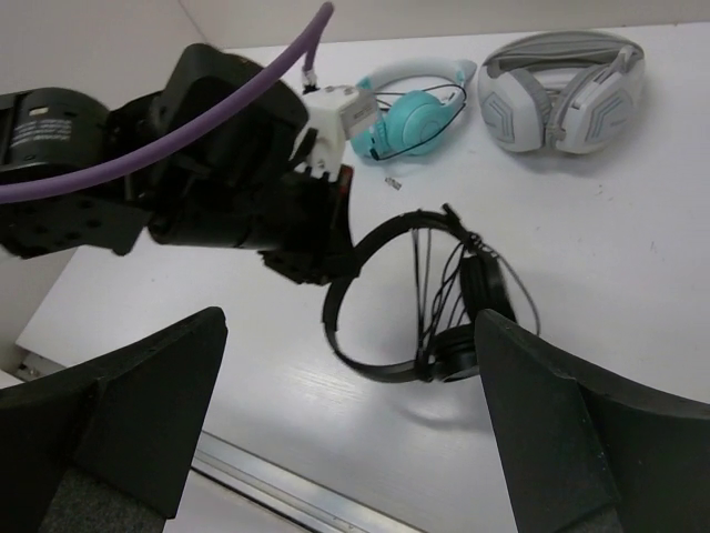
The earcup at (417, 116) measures 6.9 cm across.
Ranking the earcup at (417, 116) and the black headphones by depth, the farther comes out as the earcup.
